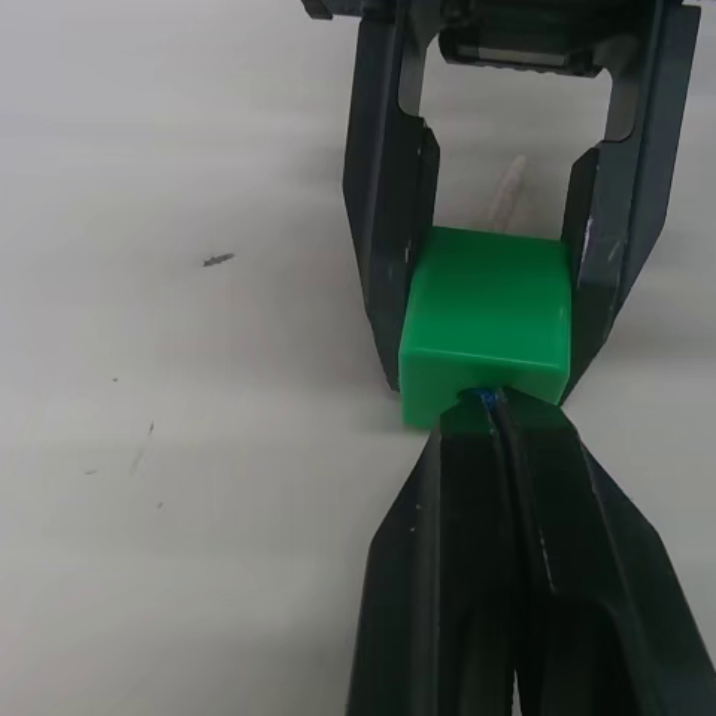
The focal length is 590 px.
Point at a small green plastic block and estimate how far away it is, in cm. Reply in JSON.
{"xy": [488, 324], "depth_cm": 9.7}
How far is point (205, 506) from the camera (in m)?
0.106
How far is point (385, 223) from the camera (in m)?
0.101
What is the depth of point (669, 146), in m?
0.098
